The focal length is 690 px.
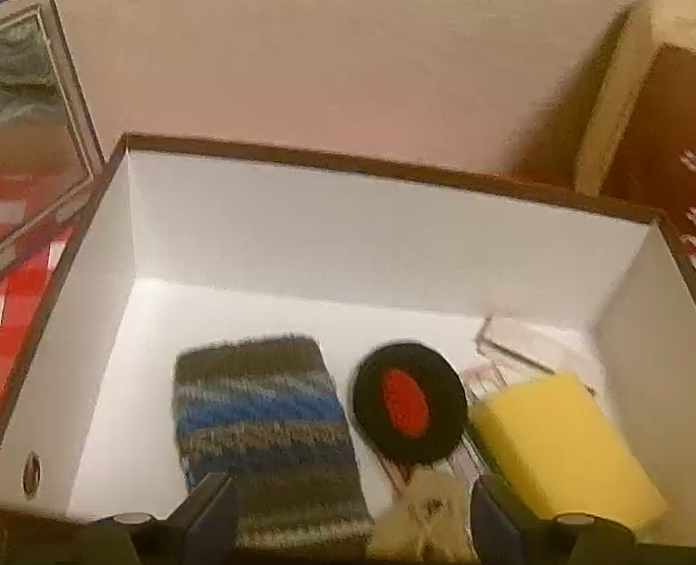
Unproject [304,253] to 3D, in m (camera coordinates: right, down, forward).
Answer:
(-0.028, -0.019, 0.450)

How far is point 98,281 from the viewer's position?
0.373m

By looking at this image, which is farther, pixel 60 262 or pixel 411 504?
pixel 411 504

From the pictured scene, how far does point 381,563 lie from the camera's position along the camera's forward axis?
0.222 metres

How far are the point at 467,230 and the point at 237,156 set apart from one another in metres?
0.150

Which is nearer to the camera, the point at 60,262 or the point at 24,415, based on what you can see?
the point at 24,415

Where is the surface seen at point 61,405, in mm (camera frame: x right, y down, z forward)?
(-141, 59, 318)

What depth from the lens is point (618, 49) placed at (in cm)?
52.8

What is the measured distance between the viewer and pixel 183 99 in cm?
54.5

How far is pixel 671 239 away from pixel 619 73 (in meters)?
0.147

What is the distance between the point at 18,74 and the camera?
42.6 cm

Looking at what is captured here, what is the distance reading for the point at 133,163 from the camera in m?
0.403

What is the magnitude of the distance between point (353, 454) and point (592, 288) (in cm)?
21.0

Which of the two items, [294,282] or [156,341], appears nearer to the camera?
[156,341]

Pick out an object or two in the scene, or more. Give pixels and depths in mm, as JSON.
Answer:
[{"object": "striped knit pouch", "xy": [272, 434], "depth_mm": 368}, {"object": "open white box", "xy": [360, 249], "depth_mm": 446}, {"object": "yellow sponge", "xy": [563, 455], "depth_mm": 367}]

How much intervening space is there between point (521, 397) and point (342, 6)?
32.8cm

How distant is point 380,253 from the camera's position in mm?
449

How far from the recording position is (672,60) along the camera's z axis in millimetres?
372
